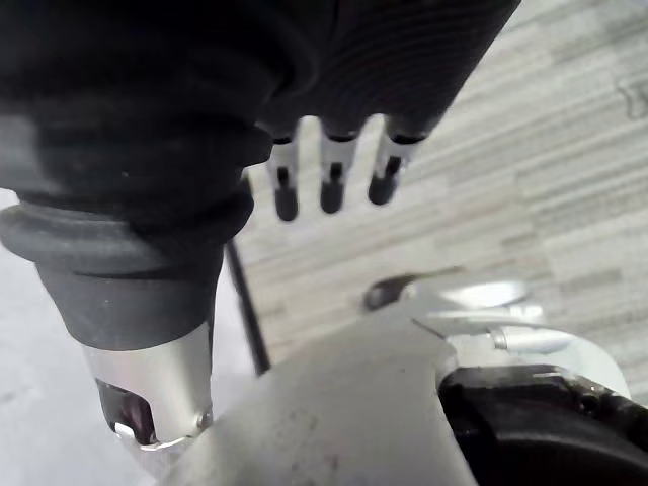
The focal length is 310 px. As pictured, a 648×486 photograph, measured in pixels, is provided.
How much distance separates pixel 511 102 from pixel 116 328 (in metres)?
0.669

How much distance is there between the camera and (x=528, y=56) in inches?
20.89

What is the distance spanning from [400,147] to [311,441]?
0.101 meters

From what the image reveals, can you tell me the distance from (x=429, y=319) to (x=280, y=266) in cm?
57.9

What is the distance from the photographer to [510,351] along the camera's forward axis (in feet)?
0.324

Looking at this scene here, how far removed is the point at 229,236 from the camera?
62 mm

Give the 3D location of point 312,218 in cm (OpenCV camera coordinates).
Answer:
(-0.9, -7.9, 65.4)

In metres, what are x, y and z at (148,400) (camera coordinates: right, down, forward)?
(-0.043, 0.038, 0.080)

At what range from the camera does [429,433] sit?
5.4cm

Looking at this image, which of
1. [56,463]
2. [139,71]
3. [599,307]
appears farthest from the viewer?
[599,307]

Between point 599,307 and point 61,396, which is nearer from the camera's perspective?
point 61,396

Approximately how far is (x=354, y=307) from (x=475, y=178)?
12.80 inches

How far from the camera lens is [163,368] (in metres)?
0.072

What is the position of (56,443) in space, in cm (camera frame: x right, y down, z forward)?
(-24.6, 17.8, 28.6)

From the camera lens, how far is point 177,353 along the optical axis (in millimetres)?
72

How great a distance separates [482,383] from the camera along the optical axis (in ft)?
0.242

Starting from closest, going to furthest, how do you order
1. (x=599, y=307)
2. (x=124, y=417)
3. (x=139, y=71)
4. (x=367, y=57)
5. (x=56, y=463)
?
(x=139, y=71)
(x=367, y=57)
(x=124, y=417)
(x=56, y=463)
(x=599, y=307)

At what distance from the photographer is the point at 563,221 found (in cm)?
50.8

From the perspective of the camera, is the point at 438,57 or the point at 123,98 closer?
the point at 123,98

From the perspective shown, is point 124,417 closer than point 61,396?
Yes

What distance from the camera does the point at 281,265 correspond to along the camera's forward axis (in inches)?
26.54

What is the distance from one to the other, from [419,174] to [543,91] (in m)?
0.236

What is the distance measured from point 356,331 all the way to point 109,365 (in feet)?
0.224
